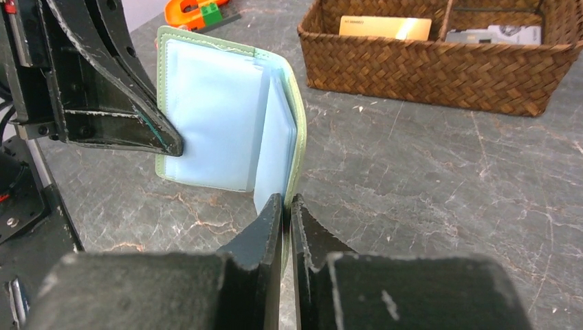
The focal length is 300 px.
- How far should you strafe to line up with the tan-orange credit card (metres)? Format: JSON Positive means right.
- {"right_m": 0.134}
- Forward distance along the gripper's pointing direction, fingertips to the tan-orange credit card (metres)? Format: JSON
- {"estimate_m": 0.274}
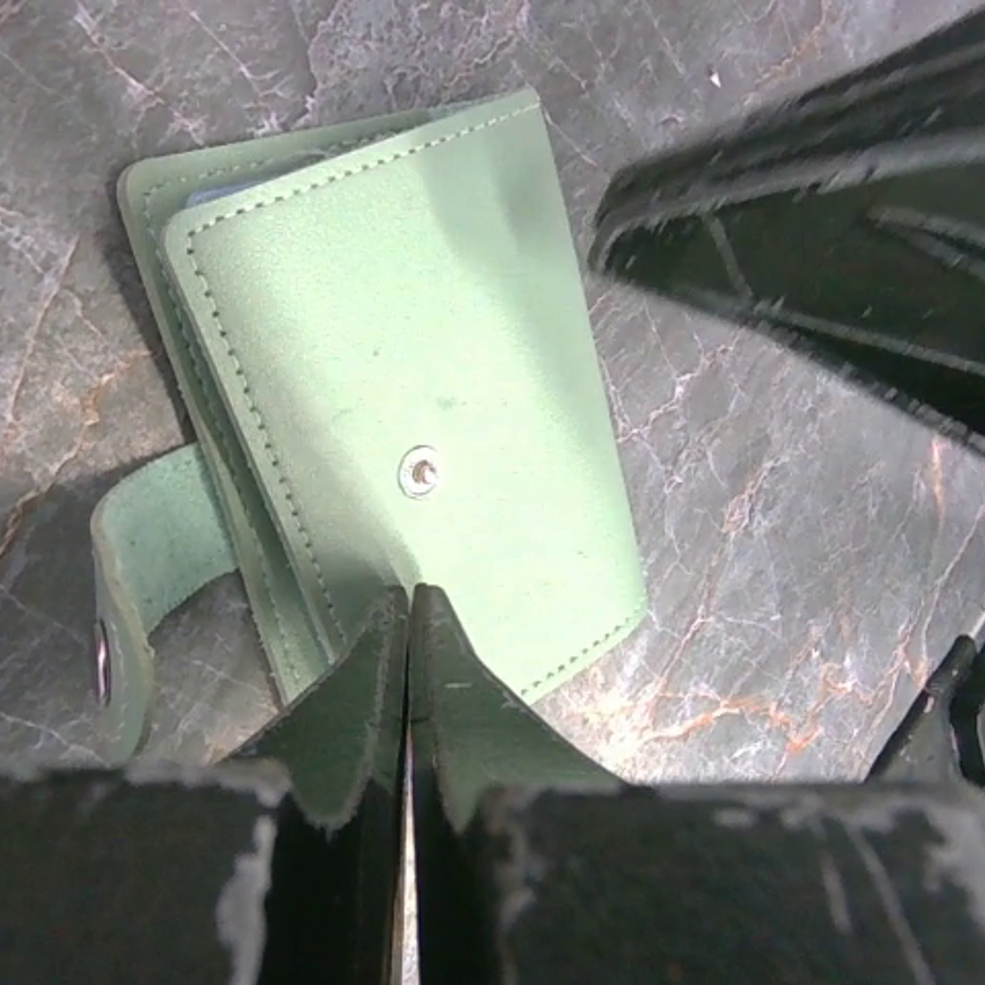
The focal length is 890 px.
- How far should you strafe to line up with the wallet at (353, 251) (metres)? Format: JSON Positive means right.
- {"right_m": -0.008}
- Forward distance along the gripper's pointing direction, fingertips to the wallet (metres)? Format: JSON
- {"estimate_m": 0.033}
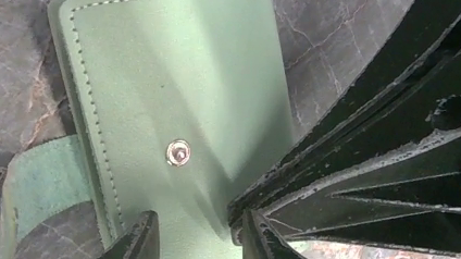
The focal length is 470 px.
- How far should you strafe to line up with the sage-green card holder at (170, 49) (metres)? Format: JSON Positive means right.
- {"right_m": -0.009}
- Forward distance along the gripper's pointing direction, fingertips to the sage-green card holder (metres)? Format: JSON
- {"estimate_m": 0.042}
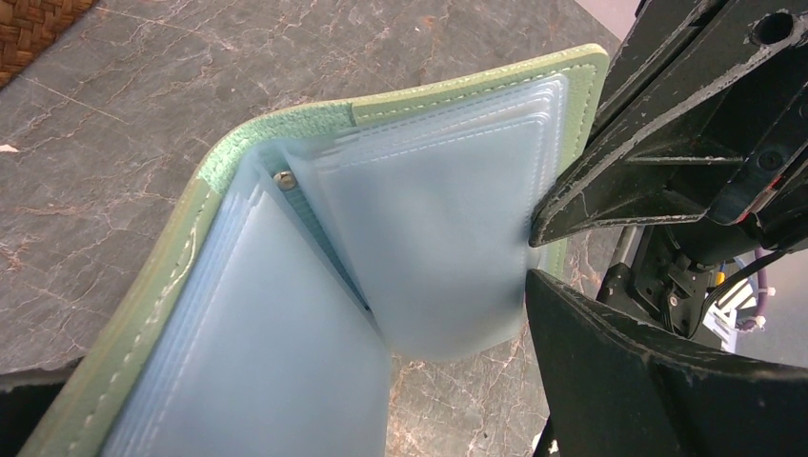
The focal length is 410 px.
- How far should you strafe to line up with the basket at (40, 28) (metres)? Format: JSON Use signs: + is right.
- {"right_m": -0.203}
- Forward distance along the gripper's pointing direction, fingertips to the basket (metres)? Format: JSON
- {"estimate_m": 0.152}
